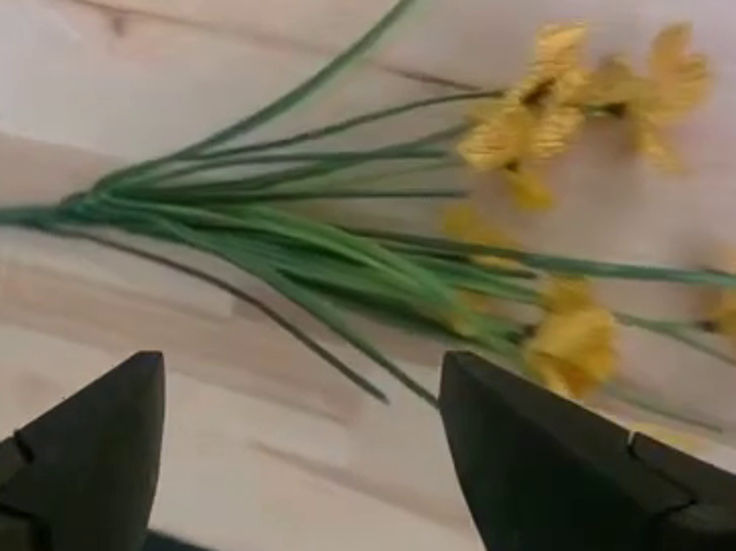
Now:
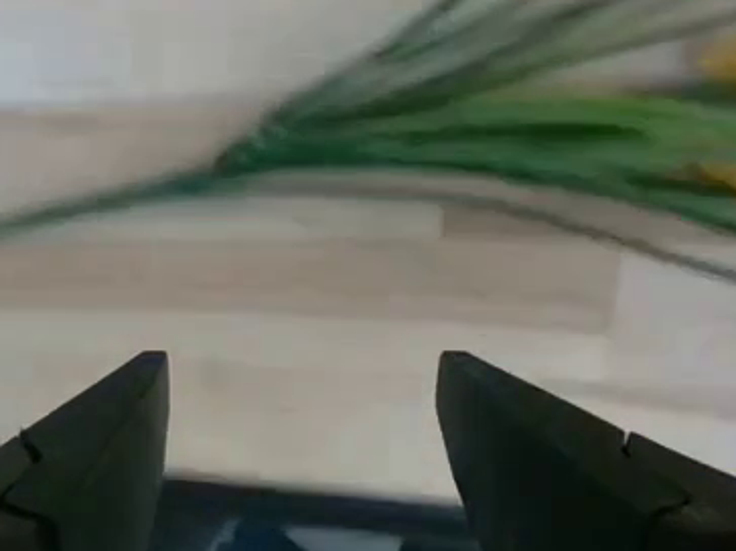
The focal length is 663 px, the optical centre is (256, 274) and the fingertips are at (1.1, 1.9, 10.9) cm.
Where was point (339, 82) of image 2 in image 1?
[160, 165]
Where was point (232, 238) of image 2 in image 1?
[64, 273]
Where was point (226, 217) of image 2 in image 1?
[63, 256]
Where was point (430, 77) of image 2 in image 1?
[228, 180]
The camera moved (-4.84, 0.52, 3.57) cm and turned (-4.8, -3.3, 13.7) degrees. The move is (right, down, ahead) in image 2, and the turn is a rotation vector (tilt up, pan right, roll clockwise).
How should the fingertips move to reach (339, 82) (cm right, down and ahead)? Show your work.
Match in image 1: (160, 165)
Lens distortion: small
Without the rotation = (160, 165) rotated by (4.8, 3.3, -13.7) degrees = (167, 130)
Parallax in x = 167 - 339 = -172 px
Pixels from centre = 167 - 256 = -89 px
Depth = (focal length · move right - pixels from centre · move ahead) / parallax = (663 · (-4.84) - (-89) · 3.57) / (-172) = (-3208.92 - (-317.73)) / (-172) = -2891.19 / (-172) = 16.8 cm
Right of the camera = (x - centre x) · depth / focal length = (339 - 256) · 16.8 / 663 = 2.1 cm
Down from the camera = (y - centre y) · depth / focal length = (82 - 274) · 16.8 / 663 = -4.9 cm
From the fingertips = (right, down, depth) - fingertips = (2.1, -4.9, 16.8) - (1.1, 1.9, 10.9) = (1.0, -6.8, 5.9) cm
Between the fingers? no
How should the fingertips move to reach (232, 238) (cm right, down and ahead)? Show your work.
Match in image 1: (64, 273)
Lens distortion: small
Without the rotation = (64, 273) rotated by (4.8, 3.3, -13.7) degrees = (103, 259)
Parallax in x = 103 - 232 = -129 px
Pixels from centre = 103 - 256 = -153 px
Depth = (focal length · move right - pixels from centre · move ahead) / parallax = (663 · (-4.84) - (-153) · 3.57) / (-129) = (-3208.92 - (-546.21)) / (-129) = -2662.71 / (-129) = 20.6 cm
Right of the camera = (x - centre x) · depth / focal length = (232 - 256) · 20.6 / 663 = -0.7 cm
Down from the camera = (y - centre y) · depth / focal length = (238 - 274) · 20.6 / 663 = -1.1 cm
From the fingertips = (right, down, depth) - fingertips = (-0.7, -1.1, 20.6) - (1.1, 1.9, 10.9) = (-1.8, -3.0, 9.7) cm
Between the fingers? no
